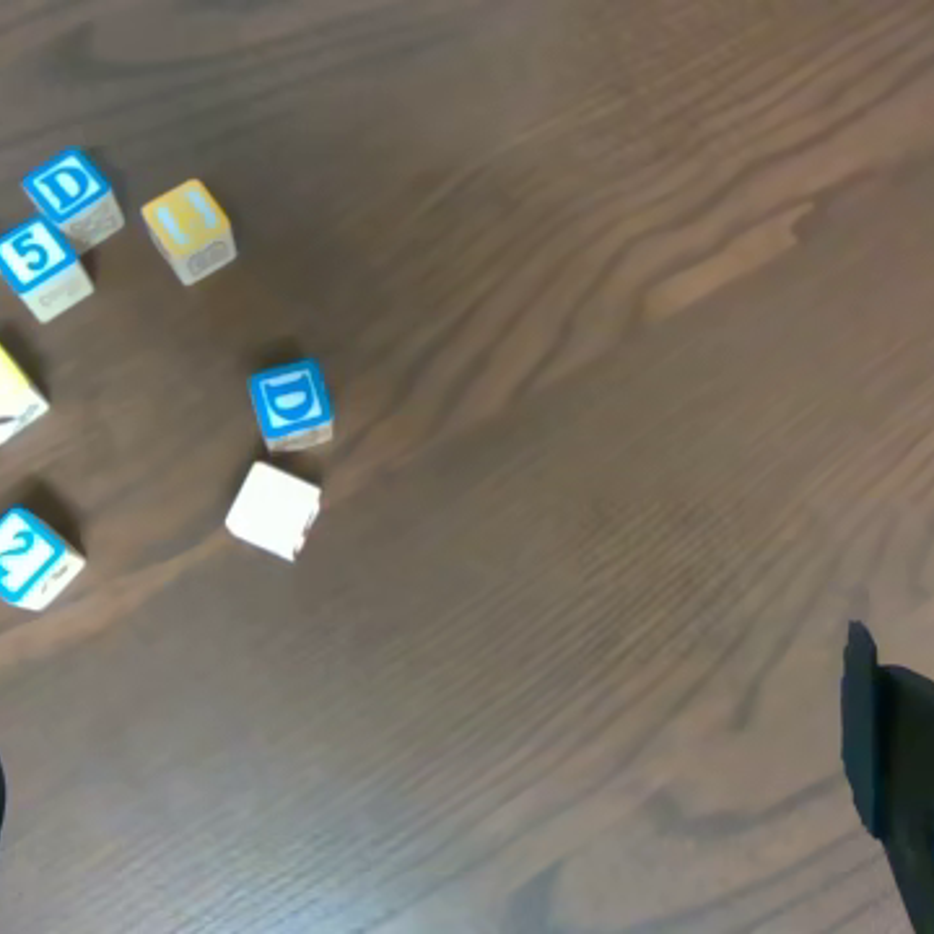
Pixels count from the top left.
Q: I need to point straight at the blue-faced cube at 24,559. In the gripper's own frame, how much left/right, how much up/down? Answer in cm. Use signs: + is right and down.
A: -15.7, 10.7
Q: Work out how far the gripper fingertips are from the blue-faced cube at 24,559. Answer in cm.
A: 29.3
